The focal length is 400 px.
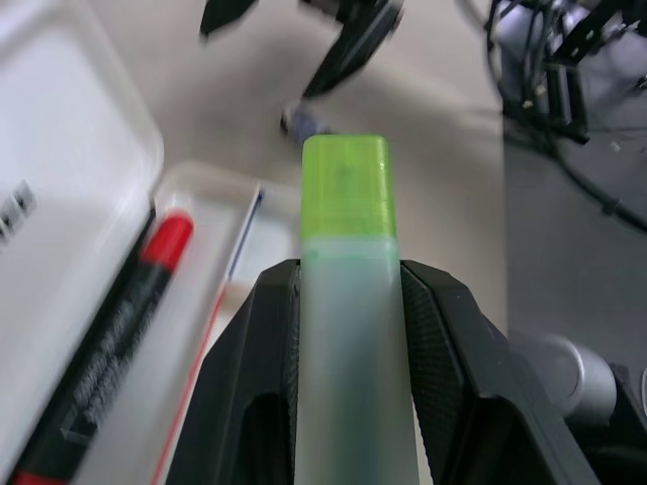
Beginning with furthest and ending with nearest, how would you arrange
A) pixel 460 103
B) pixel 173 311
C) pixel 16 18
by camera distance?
1. pixel 460 103
2. pixel 173 311
3. pixel 16 18

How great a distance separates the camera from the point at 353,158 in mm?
107

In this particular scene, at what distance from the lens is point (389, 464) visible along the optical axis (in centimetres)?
7.6

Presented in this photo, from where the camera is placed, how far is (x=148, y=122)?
21.0cm

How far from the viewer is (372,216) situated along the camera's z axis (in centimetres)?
9.8

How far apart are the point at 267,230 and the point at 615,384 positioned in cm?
33.9

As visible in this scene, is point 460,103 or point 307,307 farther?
point 460,103

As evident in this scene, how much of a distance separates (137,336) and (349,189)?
12.6 centimetres

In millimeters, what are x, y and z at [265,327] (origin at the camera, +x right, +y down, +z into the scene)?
(-10, 14, 67)

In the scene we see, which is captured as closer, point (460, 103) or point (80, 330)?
point (80, 330)

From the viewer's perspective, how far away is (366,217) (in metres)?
0.098

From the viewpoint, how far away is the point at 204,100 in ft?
0.805

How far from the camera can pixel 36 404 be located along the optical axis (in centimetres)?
15.7

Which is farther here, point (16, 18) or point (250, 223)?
point (250, 223)

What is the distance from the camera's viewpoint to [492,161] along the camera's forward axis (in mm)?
283

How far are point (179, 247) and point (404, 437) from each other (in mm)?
150

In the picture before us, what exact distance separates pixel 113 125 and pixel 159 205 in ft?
0.146

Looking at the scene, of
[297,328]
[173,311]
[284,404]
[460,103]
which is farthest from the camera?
[460,103]

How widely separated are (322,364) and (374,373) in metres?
0.011

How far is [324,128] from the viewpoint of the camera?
0.805 feet

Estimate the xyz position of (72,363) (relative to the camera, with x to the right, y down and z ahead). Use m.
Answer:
(-0.102, 0.049, 0.160)

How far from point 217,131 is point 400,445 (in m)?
0.206

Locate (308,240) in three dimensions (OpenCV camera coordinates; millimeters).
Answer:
(-4, -1, 97)
